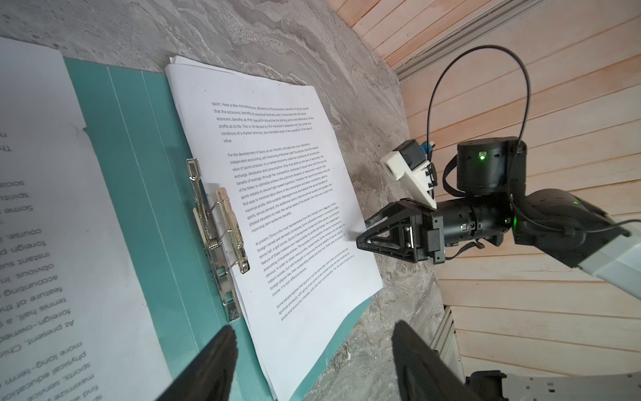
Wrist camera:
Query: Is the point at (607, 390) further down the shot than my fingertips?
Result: yes
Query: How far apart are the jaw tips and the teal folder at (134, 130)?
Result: 7 in
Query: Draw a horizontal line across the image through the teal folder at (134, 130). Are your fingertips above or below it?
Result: below
